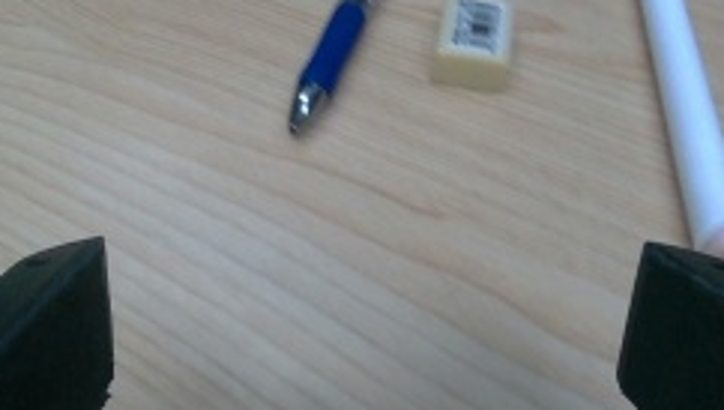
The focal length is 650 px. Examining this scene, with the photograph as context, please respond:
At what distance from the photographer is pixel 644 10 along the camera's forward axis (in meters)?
0.237

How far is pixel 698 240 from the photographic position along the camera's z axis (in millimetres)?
176

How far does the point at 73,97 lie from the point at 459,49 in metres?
0.121

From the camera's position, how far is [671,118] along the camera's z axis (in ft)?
0.667

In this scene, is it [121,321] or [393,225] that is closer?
[121,321]

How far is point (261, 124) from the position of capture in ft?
0.648

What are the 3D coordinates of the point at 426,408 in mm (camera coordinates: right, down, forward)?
(14, 47, 149)

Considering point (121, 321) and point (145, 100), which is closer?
point (121, 321)

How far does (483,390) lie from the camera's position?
0.500 ft

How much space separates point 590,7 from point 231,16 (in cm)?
12.7

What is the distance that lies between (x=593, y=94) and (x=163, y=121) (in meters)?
0.135

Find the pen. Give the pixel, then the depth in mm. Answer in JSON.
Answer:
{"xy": [357, 4], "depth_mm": 219}

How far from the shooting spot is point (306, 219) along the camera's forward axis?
178 mm

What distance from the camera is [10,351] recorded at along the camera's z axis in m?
0.064

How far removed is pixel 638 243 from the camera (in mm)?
181

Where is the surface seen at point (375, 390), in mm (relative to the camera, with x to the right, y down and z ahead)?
(3, 43, 150)

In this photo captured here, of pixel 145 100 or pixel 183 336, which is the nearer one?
pixel 183 336

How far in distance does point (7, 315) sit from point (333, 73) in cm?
14.7
